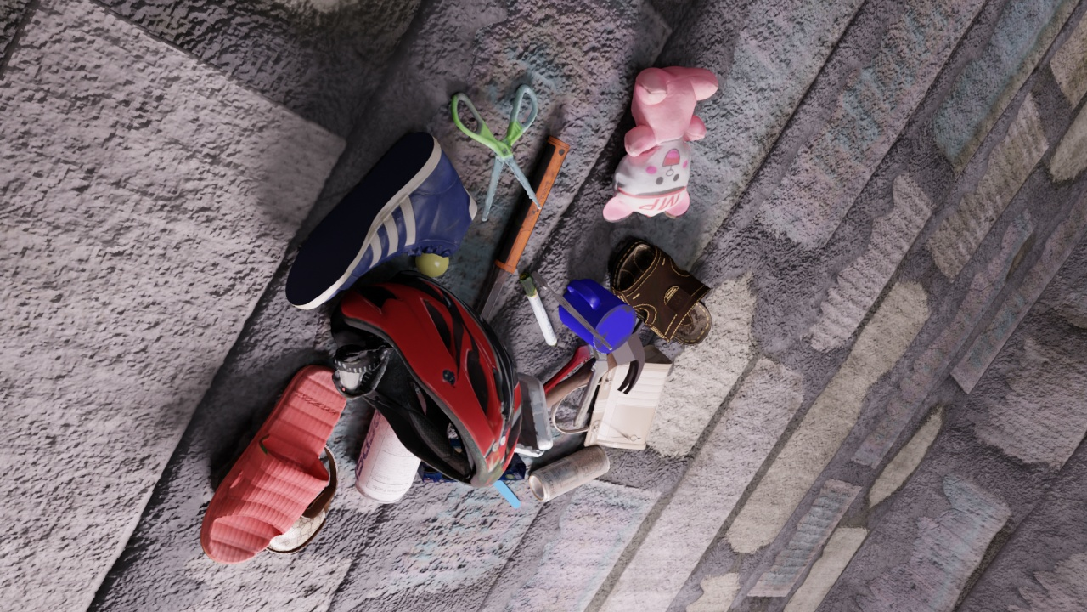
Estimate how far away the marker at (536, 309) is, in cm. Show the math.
Edge pixels: (524, 272), (554, 346)
Actual size across the view ~ 11.4 cm
Size in the image = sqrt((554 - 524)**2 + (346 - 272)**2) = 80 px
Focal length ~ 780 px
Distance = focal length * actual size / size in the image = 780 * 11.4 / 80 = 111.2 cm
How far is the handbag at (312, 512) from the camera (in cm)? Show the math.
Edge pixels: (333, 455), (275, 553)
Actual size across the view ~ 14.2 cm
Size in the image = sqrt((333 - 275)**2 + (553 - 455)**2) = 114 px
Distance = focal length * actual size / size in the image = 780 * 14.2 / 114 = 97.2 cm
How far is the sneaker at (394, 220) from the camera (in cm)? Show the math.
Edge pixels: (441, 145), (291, 304)
Actual size across the view ~ 24.5 cm
Size in the image = sqrt((441 - 291)**2 + (304 - 145)**2) = 219 px
Distance = focal length * actual size / size in the image = 780 * 24.5 / 219 = 87.3 cm
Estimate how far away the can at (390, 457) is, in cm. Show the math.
Edge pixels: (384, 417), (359, 491)
Actual size across the view ~ 10.4 cm
Size in the image = sqrt((384 - 359)**2 + (491 - 417)**2) = 78 px
Distance = focal length * actual size / size in the image = 780 * 10.4 / 78 = 104.0 cm
